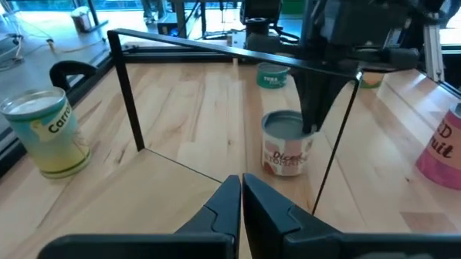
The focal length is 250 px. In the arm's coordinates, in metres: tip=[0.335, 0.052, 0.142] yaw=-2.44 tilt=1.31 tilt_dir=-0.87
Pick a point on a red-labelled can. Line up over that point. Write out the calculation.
Red-labelled can: pixel (283, 150)
Where the gripper would land: below the picture
Offset right in the picture ≈ 0.066 m
Offset up in the picture ≈ 0.152 m
Picture right, in the arm's axes = (cos(yaw), sin(yaw)) = (cos(-2.44), sin(-2.44)) = (-0.764, -0.645)
Picture up, in the arm's axes = (-sin(yaw), cos(yaw)) = (0.645, -0.764)
Move = offset right × picture right + offset up × picture up = 0.066 × (-0.764, -0.645) + 0.152 × (0.645, -0.764) = (0.048, -0.159) m
Target = tip + move = (0.335, 0.052) + (0.048, -0.159) = (0.383, -0.107) m
Distance to move = √(0.048² + (-0.159)²) = 0.166 m
Already lined up (within 0.02 m)? 0.166 ≥ 0.02, so no
